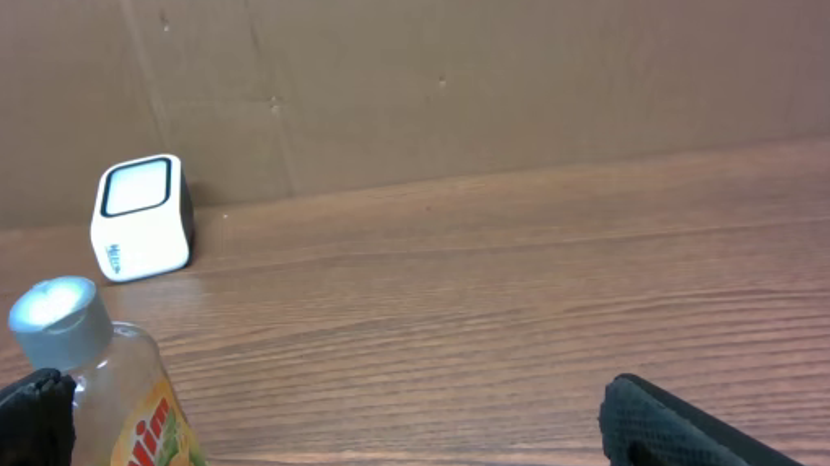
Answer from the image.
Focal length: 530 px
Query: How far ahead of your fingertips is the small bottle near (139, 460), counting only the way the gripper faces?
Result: 0.08 m or so.
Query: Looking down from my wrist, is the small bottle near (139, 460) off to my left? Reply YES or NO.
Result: YES
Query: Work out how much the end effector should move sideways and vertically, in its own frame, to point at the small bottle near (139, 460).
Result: The gripper should go 0.09 m left and 0.11 m down.
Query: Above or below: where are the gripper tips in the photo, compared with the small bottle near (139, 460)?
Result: The gripper tips appear above the small bottle near (139, 460) in the photo.
